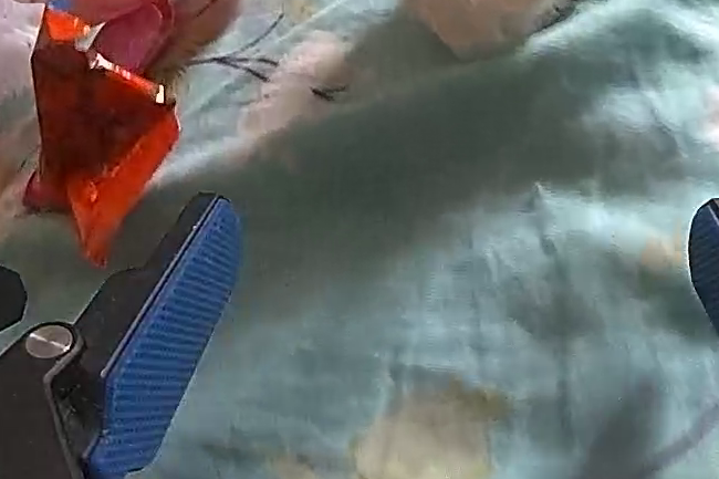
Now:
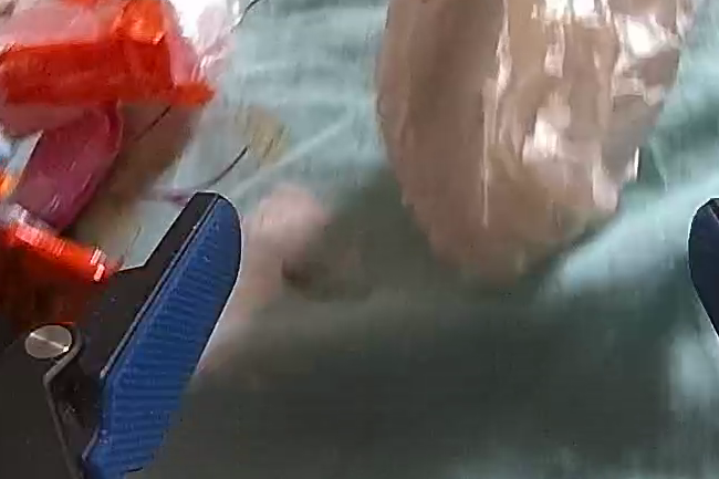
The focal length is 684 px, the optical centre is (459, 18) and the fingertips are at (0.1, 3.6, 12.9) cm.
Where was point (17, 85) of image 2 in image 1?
out of view
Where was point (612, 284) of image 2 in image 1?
[571, 50]
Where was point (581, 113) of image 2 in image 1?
out of view
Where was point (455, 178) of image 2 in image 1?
out of view
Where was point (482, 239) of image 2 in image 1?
[470, 14]
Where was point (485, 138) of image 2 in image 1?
out of view
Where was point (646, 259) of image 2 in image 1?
[595, 34]
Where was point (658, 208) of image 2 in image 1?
[605, 7]
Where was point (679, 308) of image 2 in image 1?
[623, 69]
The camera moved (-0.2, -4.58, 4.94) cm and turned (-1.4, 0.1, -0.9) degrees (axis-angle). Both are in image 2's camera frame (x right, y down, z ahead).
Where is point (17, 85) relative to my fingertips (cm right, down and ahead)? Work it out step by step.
In image 1: out of view, so can't triangulate
Depth ≈ 18.3 cm
Right of the camera ≈ -14.0 cm
Down from the camera ≈ 2.1 cm
Offset = (right, down, depth) - fingertips = (-14.0, 2.1, 18.3) - (0.1, 3.6, 12.9) = (-14.1, -1.5, 5.4) cm
Between the fingers? no
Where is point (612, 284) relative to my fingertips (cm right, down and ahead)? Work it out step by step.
In image 1: (571, 50)
Lens distortion: too large to triangulate
Depth ≈ 12.1 cm
Right of the camera ≈ 2.9 cm
Down from the camera ≈ 5.1 cm
Offset = (right, down, depth) - fingertips = (2.9, 5.1, 12.1) - (0.1, 3.6, 12.9) = (2.8, 1.5, -0.8) cm
Between the fingers? maybe
